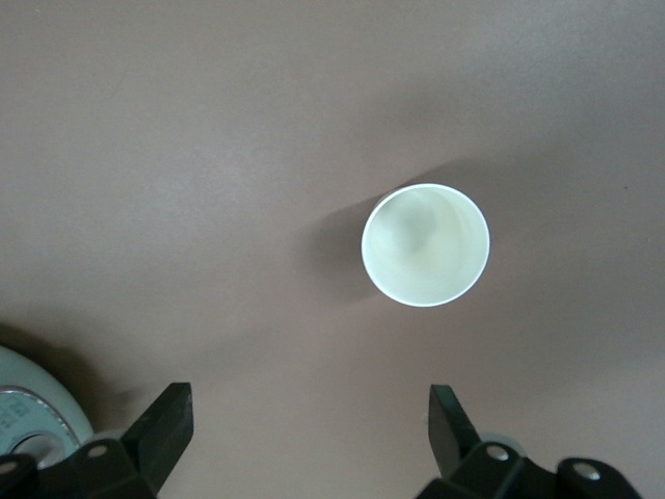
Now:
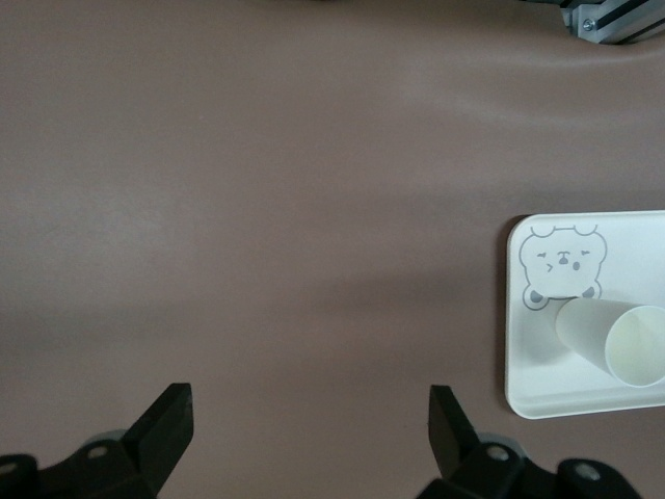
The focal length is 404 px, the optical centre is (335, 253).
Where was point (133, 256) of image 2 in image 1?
[221, 76]
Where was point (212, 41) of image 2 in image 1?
out of view
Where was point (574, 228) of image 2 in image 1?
out of view
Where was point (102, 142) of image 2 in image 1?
out of view
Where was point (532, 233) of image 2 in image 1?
out of view
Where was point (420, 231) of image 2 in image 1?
out of view
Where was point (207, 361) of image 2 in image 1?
[350, 179]
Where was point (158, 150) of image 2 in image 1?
out of view
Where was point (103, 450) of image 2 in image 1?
on the gripper
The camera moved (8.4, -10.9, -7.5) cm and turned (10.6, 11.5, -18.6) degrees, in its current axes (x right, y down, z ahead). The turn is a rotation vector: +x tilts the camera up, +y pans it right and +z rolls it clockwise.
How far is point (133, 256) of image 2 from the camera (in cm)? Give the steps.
In image 1: (221, 76)
Lens distortion: small
With the camera's turn undone = (221, 76) rotated by (-10.6, -11.5, 18.6) degrees = (192, 111)
Shift in y = 111 − 256 = -145 px
Pixels from centre = 111 − 253 = -142 px
Depth = (focal length × move down − pixels from centre × move ahead) ÷ shift = (404 × (-10.9) − (-142) × (-7.5)) ÷ (-145) = (-4403.6 − 1065) ÷ (-145) = -5468.6 ÷ (-145) = 37.7 cm
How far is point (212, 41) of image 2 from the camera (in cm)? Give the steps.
In image 1: out of view, so can't triangulate
Estimated depth ≈ 37.0 cm
